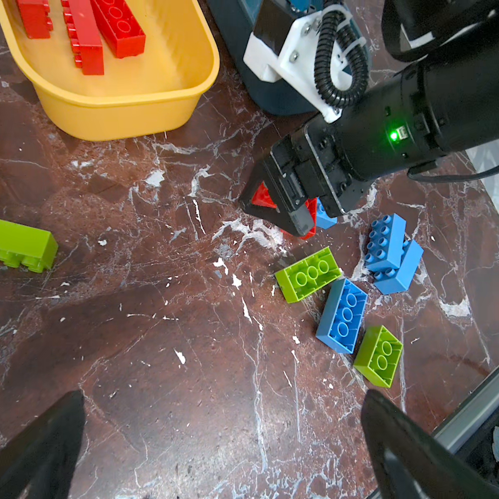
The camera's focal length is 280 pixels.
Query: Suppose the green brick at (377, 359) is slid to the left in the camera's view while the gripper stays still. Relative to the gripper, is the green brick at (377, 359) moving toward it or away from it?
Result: toward it
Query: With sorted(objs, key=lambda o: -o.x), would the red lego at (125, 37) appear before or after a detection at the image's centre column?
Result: after
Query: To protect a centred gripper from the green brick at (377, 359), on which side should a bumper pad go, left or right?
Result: right
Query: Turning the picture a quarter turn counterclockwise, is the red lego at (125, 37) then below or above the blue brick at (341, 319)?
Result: below
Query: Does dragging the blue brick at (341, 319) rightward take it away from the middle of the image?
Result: yes
